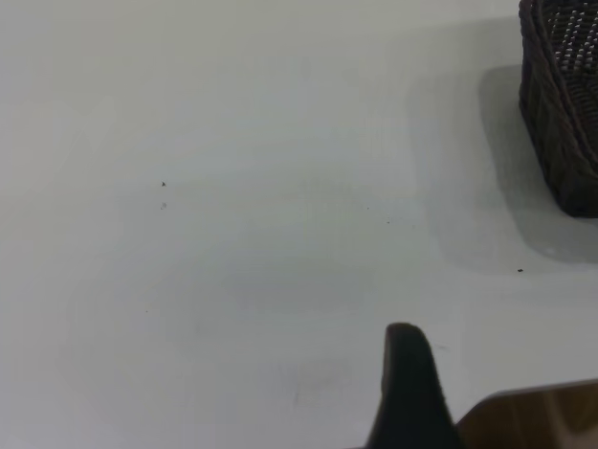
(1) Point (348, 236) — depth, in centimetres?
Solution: about 46.4 centimetres
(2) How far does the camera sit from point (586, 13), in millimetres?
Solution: about 466 millimetres
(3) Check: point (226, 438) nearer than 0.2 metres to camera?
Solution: no
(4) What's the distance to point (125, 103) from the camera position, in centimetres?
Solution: about 53.1 centimetres
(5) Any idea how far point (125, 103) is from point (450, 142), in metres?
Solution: about 0.288 metres
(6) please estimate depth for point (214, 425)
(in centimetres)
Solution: about 39.9 centimetres
